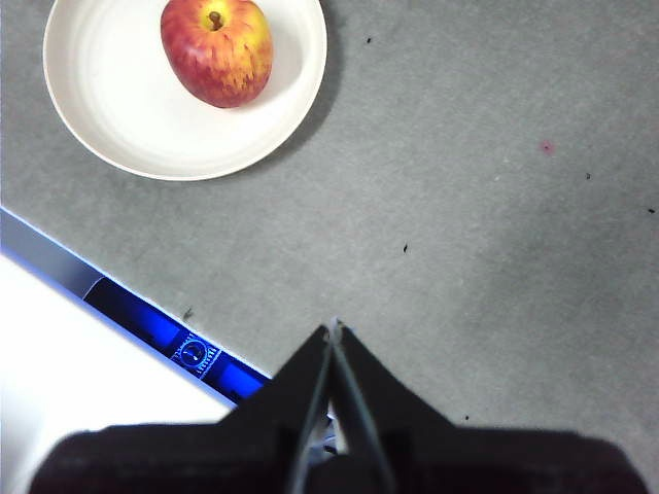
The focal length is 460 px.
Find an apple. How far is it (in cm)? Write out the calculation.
Pixel: (217, 49)
Edge pixels: (166, 54), (273, 54)
Span in pixels = 273 - 166 = 107 px
Real span ≈ 6.9 cm
Distance from the camera = focal length * real span / span in pixels = 460 * 6.9 / 107 = 29.7 cm
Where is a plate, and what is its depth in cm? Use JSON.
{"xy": [114, 93], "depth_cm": 34.8}
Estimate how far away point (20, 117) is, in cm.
34.7
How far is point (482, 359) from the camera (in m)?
0.332
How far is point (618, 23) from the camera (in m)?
0.370
